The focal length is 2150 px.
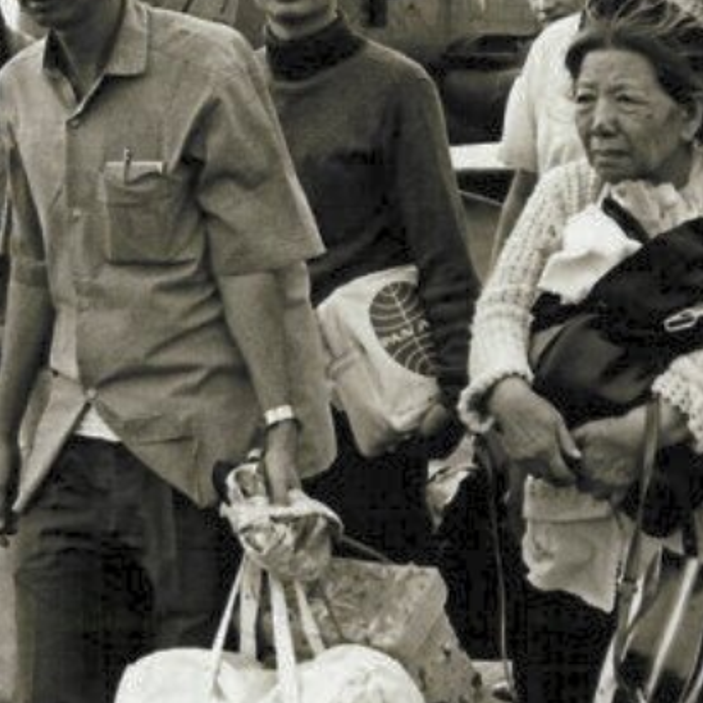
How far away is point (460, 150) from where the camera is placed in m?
10.4

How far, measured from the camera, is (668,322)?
10.7 ft

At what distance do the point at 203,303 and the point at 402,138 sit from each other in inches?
29.2

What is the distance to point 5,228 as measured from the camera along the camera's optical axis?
386 cm

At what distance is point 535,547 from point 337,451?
2.40ft

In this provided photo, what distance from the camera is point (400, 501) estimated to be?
4.32 m

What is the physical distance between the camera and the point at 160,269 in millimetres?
3506

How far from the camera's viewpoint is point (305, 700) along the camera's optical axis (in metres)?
3.14

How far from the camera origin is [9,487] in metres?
3.78

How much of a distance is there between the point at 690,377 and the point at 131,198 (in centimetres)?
93

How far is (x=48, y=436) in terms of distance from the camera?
142 inches

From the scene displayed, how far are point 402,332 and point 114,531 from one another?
815 millimetres

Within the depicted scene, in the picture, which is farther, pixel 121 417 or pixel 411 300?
pixel 411 300

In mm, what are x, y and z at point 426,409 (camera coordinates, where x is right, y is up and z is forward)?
(143, -110, 4094)

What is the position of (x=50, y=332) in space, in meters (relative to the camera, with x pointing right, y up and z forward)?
(-0.52, 0.03, 3.75)

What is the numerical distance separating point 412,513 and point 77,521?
0.98m

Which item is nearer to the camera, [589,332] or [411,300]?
[589,332]

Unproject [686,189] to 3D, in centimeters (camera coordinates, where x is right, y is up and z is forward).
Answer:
(54, 26, 343)

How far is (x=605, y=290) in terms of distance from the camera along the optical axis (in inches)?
130

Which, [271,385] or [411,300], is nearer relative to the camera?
[271,385]

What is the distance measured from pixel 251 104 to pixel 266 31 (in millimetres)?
814
